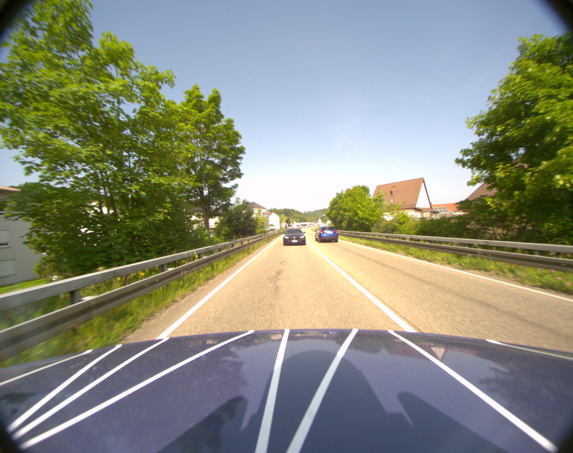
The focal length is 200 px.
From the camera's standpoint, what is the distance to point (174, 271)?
7.61m

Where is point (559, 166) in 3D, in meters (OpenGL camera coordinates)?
(7.09, 1.62, -5.25)

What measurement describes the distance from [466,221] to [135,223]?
42.8 feet

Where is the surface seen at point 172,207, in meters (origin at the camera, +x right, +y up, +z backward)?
(-5.12, 0.94, -8.96)

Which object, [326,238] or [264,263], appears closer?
[264,263]

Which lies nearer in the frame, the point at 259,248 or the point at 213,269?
the point at 213,269

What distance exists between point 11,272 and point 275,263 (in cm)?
2625

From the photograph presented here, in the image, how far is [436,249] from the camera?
8216 mm

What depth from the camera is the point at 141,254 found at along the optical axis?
22.1ft

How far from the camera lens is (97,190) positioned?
5.19m

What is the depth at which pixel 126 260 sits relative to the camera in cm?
592

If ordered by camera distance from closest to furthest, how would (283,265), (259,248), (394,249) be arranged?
1. (283,265)
2. (394,249)
3. (259,248)

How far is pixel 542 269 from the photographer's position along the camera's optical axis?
4.81 meters

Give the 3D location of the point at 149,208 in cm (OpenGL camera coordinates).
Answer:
(-442, 66, -644)

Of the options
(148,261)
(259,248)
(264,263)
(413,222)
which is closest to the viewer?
(148,261)

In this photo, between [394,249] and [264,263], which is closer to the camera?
[264,263]

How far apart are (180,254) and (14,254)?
23508 mm

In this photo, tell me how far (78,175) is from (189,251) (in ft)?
15.6

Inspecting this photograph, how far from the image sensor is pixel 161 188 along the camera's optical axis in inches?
220

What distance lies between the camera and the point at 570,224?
6043 mm

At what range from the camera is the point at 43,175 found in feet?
15.8

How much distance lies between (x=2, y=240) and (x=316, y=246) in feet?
90.9

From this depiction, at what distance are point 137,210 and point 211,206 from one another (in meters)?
7.82
